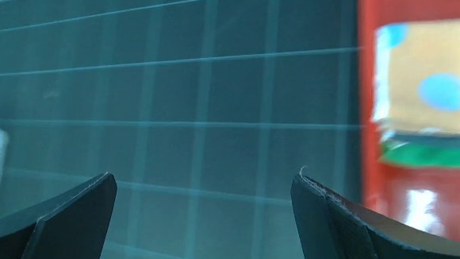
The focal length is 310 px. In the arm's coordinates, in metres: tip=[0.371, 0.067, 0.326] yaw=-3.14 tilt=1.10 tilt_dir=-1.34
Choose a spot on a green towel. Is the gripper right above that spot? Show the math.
Green towel: pixel (409, 155)
Going straight down, the gripper lands at: (297, 192)
Error right in the image: about 0.132 m
Error up in the image: about 0.041 m
Image right, in the arm's axes = (cos(yaw), sin(yaw)) = (cos(-3.14), sin(-3.14)) = (-1.000, -0.002)
Image up, in the arm's axes = (-sin(yaw), cos(yaw)) = (0.002, -1.000)
Move = error right * image right + error up * image up = 0.132 * (-1.000, -0.002) + 0.041 * (0.002, -1.000) = (-0.132, -0.041) m
Target = tip + move = (0.371, 0.067) + (-0.132, -0.041) = (0.239, 0.026) m
Length of the move = sqrt((-0.132)^2 + (-0.041)^2) = 0.138 m
Lined up (within 0.02 m)? 0.138 >= 0.02, so no
